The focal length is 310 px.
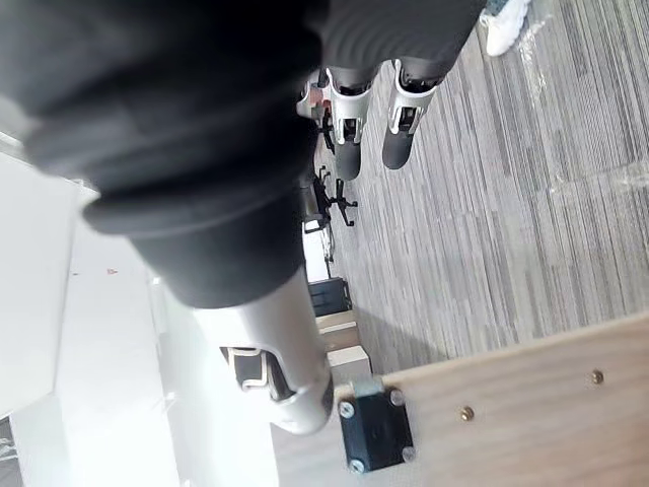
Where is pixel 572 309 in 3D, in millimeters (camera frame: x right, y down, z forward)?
(730, 155, 868)

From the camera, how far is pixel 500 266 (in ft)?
3.674

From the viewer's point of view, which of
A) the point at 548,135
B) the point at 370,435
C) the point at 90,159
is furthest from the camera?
the point at 548,135

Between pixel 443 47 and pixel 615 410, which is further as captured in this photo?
pixel 615 410

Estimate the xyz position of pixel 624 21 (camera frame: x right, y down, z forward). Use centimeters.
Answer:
(65.3, -49.4, 61.8)

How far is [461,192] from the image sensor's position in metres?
1.269

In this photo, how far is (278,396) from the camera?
7.7 centimetres

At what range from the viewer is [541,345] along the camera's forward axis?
197 mm

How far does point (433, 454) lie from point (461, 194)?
1274 mm

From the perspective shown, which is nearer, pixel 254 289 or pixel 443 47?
pixel 254 289

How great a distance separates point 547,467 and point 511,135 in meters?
1.062

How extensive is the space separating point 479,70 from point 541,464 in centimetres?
124.1

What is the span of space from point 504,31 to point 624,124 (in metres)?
0.465

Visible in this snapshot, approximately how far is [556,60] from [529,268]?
1.939 feet

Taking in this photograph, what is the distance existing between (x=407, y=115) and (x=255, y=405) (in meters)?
0.159

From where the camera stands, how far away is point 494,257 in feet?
3.752

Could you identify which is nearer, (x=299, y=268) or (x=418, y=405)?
(x=299, y=268)

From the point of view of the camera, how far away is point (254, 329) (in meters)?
0.065

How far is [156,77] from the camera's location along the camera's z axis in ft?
0.137

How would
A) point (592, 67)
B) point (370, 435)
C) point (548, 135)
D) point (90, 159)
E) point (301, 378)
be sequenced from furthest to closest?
point (548, 135)
point (592, 67)
point (370, 435)
point (301, 378)
point (90, 159)

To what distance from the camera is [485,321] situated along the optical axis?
1.264 metres

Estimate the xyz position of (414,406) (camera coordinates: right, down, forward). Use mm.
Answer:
(59, 90, 182)

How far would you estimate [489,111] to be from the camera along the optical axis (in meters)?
1.048
